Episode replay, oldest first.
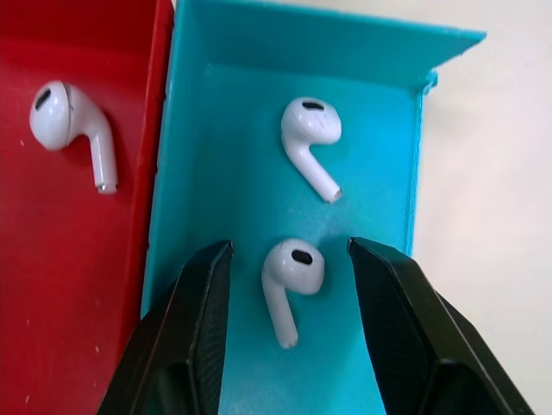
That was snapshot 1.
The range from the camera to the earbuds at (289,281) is 100 mm.
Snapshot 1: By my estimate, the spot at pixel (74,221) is 113 mm from the camera.
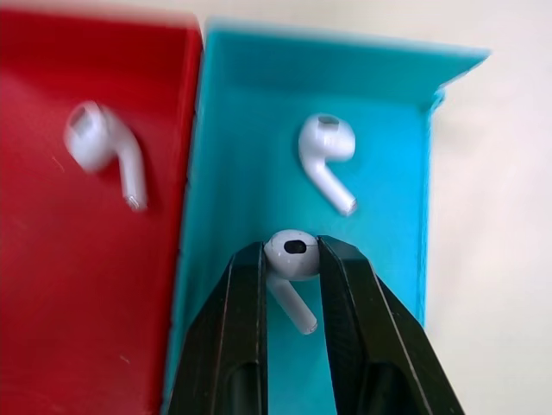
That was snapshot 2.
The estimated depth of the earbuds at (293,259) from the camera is 94 mm.
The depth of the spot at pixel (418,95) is 123 mm.
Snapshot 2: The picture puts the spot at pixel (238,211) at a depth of 125 mm.
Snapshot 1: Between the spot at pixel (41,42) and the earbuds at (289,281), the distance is 111 mm.
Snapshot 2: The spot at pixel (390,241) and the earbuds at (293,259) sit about 47 mm from each other.
